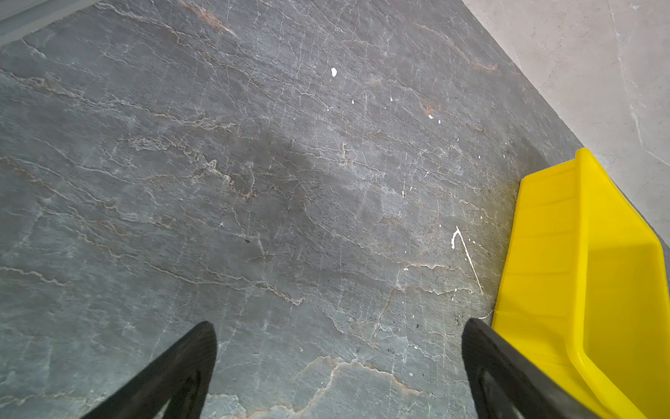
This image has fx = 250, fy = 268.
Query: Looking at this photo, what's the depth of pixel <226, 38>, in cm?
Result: 21.0cm.
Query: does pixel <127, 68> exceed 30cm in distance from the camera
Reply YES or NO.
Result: NO.
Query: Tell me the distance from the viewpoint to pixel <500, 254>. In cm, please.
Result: 29.3cm.
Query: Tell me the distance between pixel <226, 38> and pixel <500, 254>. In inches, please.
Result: 13.7in.
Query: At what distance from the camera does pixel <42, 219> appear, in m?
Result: 0.140m.
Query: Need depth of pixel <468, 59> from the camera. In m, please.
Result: 0.372m.
